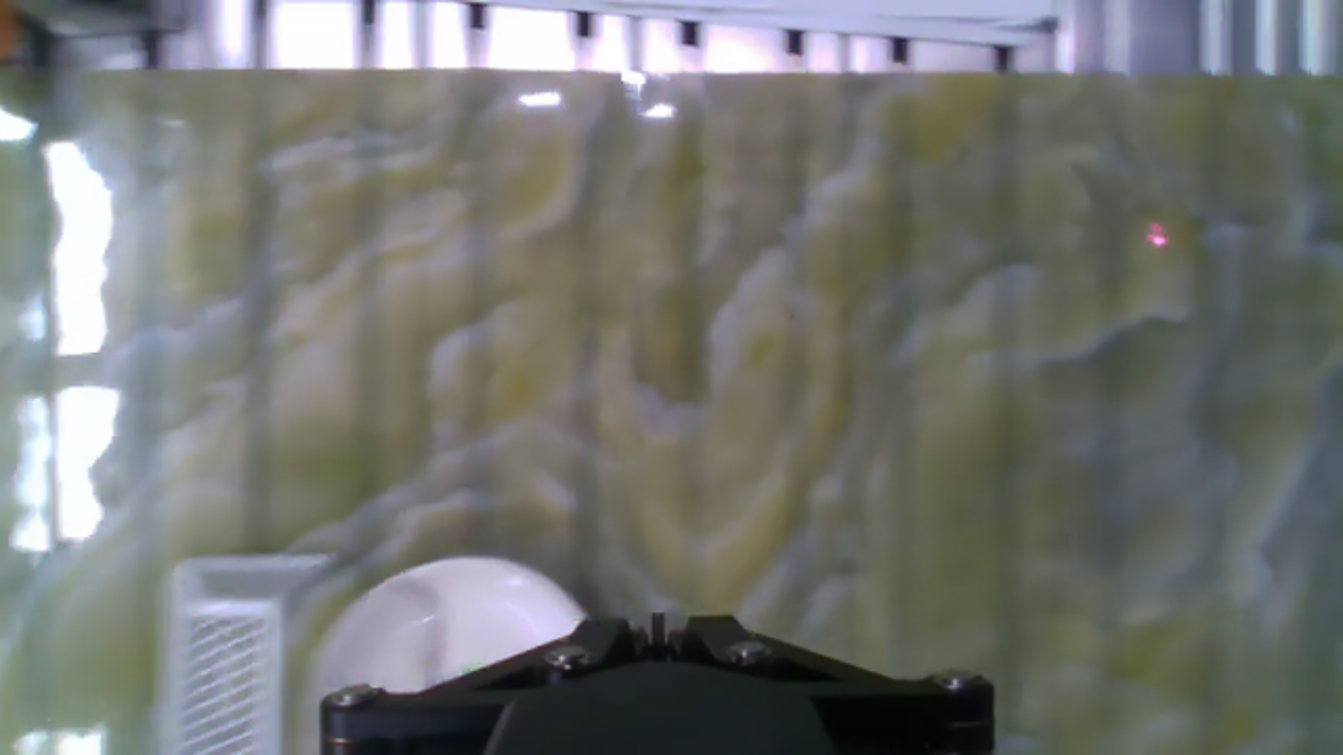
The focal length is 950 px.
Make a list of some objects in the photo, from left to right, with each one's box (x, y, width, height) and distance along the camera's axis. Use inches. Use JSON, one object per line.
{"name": "white plastic basket", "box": [162, 556, 170, 199], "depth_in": 13.4}
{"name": "white bowl", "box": [315, 558, 268, 136], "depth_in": 13.7}

